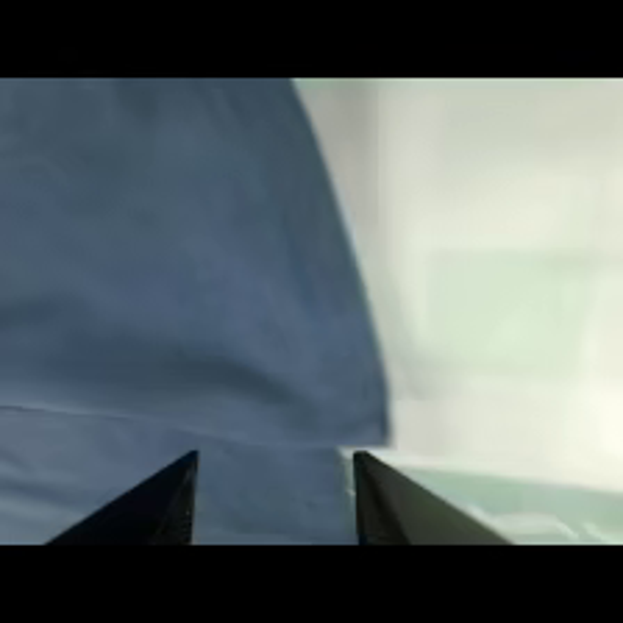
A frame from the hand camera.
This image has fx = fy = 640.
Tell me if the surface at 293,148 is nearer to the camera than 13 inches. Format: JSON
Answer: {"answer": true}
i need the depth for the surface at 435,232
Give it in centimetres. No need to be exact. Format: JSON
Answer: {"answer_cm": 18}
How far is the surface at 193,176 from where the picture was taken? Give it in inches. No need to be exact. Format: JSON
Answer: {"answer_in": 7}
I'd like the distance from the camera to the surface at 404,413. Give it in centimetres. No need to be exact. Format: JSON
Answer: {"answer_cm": 21}
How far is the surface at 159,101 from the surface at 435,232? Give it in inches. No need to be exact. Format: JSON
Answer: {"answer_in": 3}
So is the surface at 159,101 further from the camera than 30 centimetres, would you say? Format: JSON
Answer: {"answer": false}
